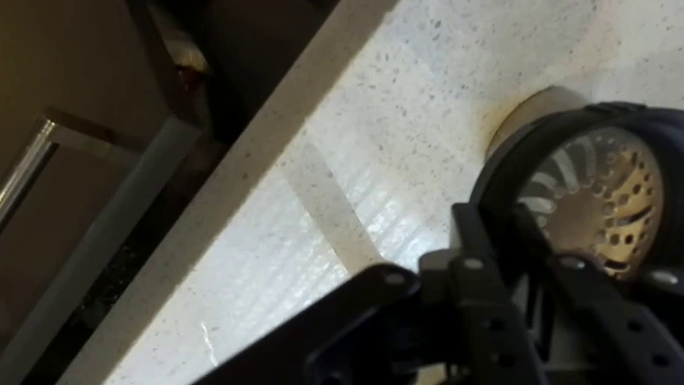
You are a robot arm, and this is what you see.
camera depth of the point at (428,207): 0.310 meters
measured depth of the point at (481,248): 0.136 meters
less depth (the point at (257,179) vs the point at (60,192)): the point at (257,179)
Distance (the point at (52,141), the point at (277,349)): 0.228 meters
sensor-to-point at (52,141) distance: 0.280 meters
